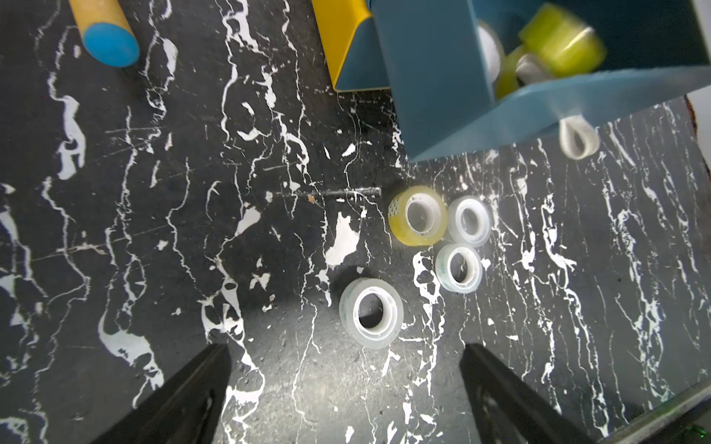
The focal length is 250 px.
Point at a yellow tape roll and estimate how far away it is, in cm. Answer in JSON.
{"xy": [420, 196], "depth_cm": 21.6}
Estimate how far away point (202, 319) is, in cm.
16.5
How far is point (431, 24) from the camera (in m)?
0.104
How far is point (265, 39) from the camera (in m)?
0.208
